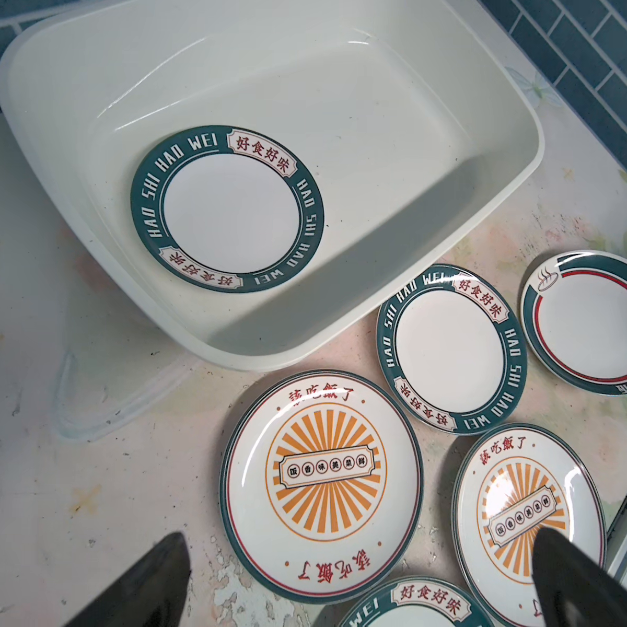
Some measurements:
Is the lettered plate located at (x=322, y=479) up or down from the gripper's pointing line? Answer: The gripper should go down.
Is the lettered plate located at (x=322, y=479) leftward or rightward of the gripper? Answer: Left.
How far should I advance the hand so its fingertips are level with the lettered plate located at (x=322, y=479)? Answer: It's 16.6 centimetres.
